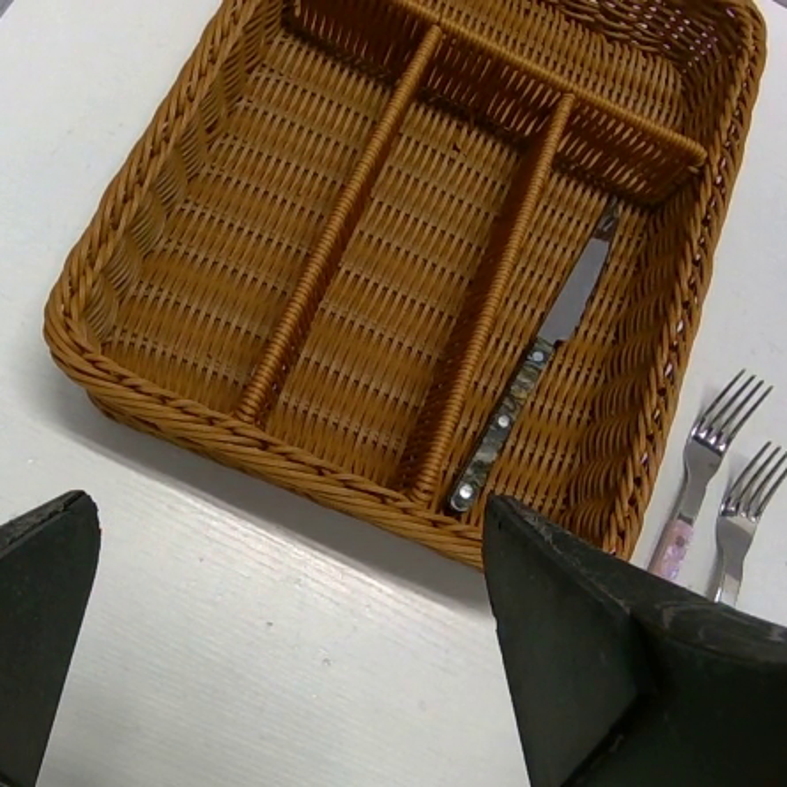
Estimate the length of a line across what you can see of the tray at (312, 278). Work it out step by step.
Physical size ≈ 30.0 cm
Opposite edges: (133, 152), (699, 308)
Apparent size = sqrt((699 - 133)^2 + (308 - 152)^2) = 587 px
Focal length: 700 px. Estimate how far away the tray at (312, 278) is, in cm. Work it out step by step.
Depth = focal length * physical size / apparent size = 700 * 30.0 / 587 = 35.8 cm
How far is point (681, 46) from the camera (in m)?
0.452
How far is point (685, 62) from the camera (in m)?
0.456
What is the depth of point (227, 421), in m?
0.307
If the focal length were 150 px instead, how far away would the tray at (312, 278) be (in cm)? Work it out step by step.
Depth = focal length * physical size / apparent size = 150 * 30.0 / 587 = 7.7 cm
